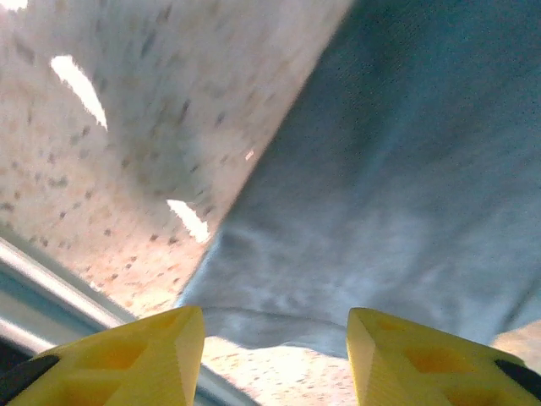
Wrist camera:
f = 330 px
[request] Assess if the point at (290,191) is at a larger distance from the camera than the point at (244,49). Return a boolean.
[reply] true
[request] Is the separation between the point at (37,181) and the camera under 5 inches? Return a boolean.
[reply] true
[request] In this picture, how far from the camera is the point at (388,339)? Answer in inches. Number only.
[reply] 2.8
[request] Work out how far the point at (420,228) is from the camera's viewpoint. Answer in inches. Number only.
[reply] 5.4
